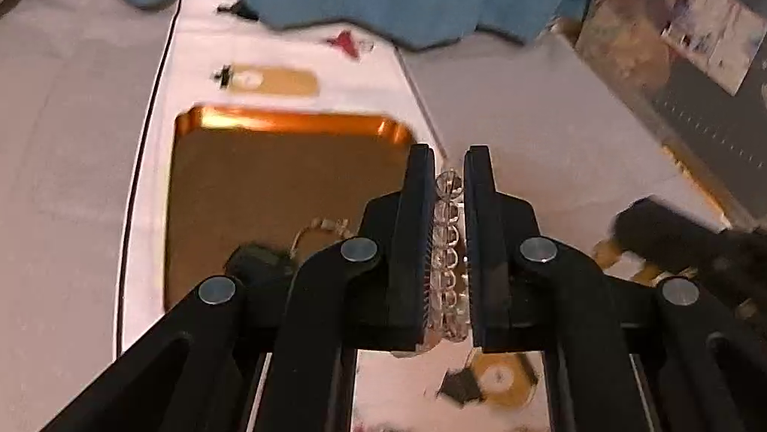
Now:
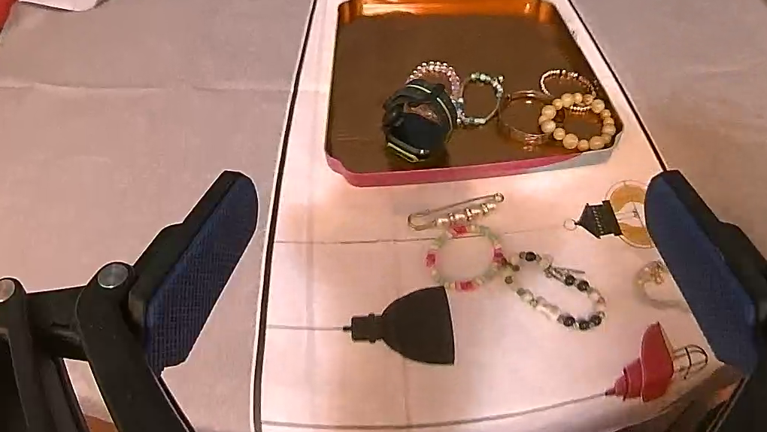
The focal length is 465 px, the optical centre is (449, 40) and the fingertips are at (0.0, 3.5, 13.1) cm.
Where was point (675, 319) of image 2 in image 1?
out of view
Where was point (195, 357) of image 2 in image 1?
out of view
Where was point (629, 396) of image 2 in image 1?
out of view
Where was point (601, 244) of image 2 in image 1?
[465, 412]
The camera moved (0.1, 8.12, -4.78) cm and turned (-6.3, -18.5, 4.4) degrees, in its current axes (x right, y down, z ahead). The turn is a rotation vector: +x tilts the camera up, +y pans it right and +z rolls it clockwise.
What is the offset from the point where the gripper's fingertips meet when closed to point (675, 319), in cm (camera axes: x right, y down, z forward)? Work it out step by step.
Match in image 1: out of view, so can't triangulate
Depth by eye ~ 25.1 cm
Right of the camera ~ 15.6 cm
Down from the camera ~ 19.3 cm
Offset = (right, down, depth) - fingertips = (15.6, 19.3, 25.1) - (0.0, 3.5, 13.1) = (15.6, 15.8, 12.0) cm
Between the fingers? no
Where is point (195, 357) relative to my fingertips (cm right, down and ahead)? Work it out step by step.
Match in image 1: out of view, so can't triangulate
Depth by eye ~ 21.1 cm
Right of the camera ~ -16.2 cm
Down from the camera ~ 20.2 cm
Offset = (right, down, depth) - fingertips = (-16.2, 20.2, 21.1) - (0.0, 3.5, 13.1) = (-16.2, 16.7, 8.0) cm
Between the fingers? no
